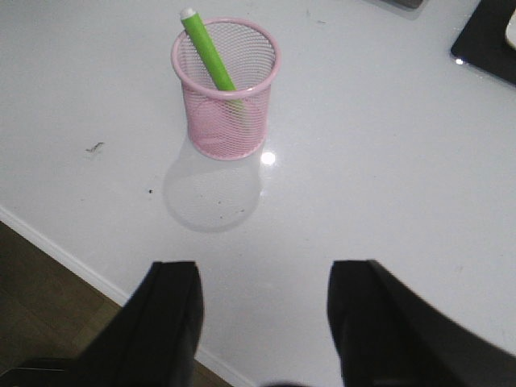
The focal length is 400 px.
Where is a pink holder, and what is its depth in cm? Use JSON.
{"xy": [226, 120], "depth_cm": 33.7}
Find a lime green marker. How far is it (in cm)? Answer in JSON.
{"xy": [190, 19], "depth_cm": 31.5}
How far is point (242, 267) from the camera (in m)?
0.34
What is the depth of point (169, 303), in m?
0.09
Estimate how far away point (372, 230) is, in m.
0.37
